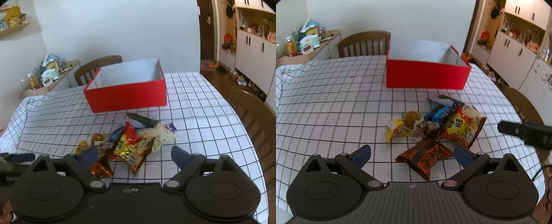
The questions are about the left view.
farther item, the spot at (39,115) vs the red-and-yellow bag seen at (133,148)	spot at (39,115)
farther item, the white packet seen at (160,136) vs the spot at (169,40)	spot at (169,40)
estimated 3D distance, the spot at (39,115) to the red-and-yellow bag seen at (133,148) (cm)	63.3
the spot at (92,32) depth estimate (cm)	100.0
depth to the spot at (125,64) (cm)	55.0
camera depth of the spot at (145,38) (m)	1.052
